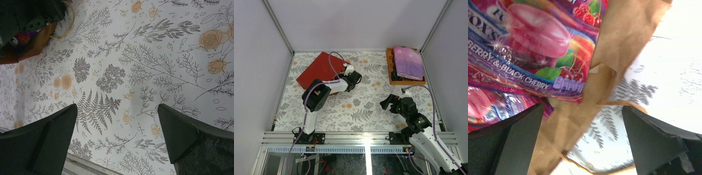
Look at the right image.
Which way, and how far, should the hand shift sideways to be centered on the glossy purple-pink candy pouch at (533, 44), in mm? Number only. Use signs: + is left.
36
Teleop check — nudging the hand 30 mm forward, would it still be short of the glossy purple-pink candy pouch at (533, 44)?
nope
